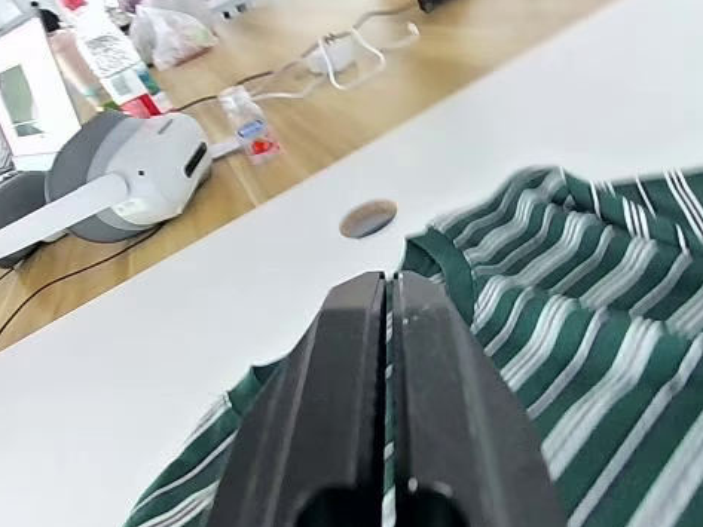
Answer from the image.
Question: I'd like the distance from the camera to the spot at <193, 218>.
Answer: 49.0 cm.

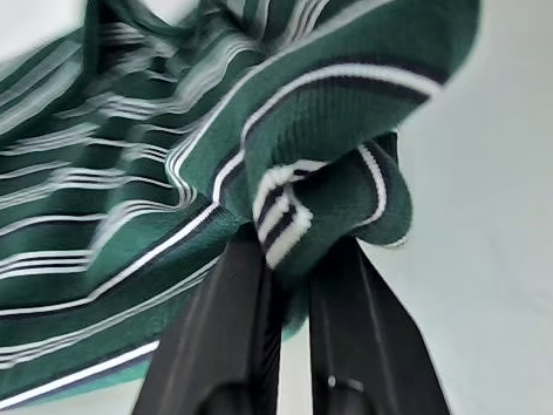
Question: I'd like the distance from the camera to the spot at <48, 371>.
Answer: 14.7 cm.

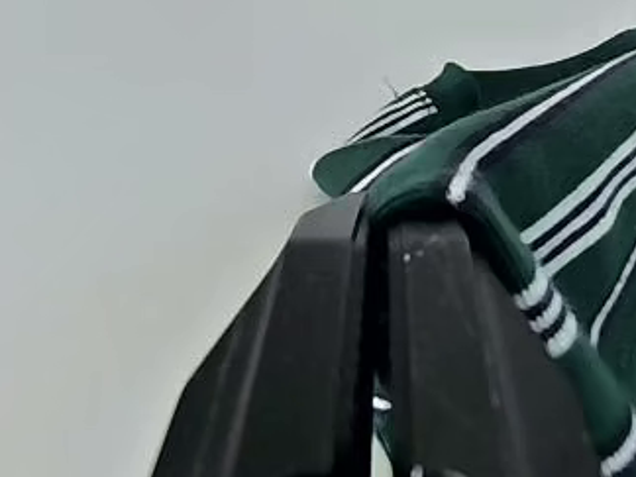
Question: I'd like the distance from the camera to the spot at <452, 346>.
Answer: 6.2 cm.

